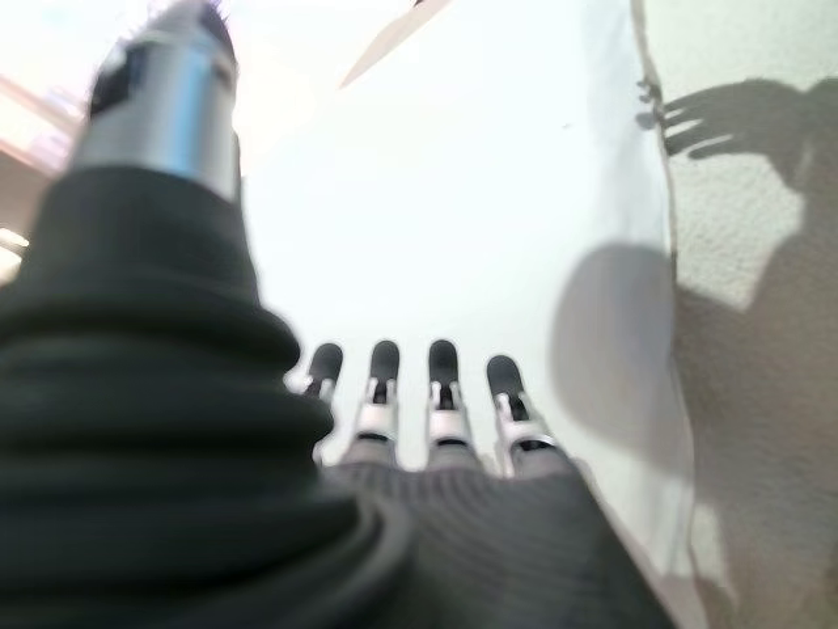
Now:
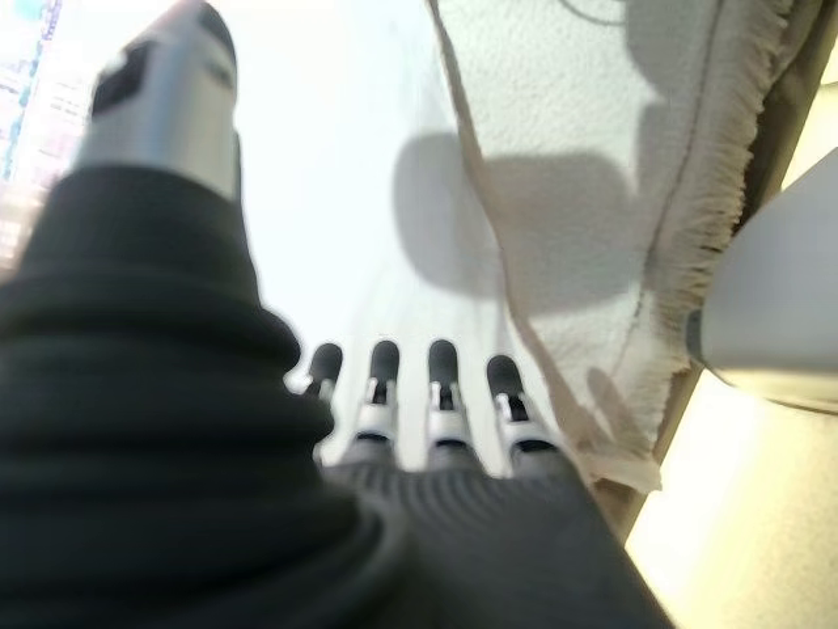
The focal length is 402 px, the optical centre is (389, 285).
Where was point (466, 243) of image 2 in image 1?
[645, 435]
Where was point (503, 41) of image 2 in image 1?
[738, 214]
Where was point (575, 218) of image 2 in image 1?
[790, 453]
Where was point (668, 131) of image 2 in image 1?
out of view
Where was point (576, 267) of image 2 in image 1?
[776, 514]
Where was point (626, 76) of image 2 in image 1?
out of view
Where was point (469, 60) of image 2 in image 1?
[688, 221]
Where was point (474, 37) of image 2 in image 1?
[701, 198]
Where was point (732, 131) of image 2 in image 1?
out of view
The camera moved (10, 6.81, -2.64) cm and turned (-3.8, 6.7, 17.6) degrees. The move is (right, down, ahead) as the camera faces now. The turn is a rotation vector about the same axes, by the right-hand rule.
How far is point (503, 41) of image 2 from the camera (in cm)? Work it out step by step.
Match in image 1: (738, 214)
Lens distortion: too large to triangulate
Estimated depth ≈ 37.3 cm
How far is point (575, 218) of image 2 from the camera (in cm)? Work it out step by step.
Match in image 1: (790, 453)
Lens distortion: too large to triangulate
Estimated depth ≈ 33.4 cm
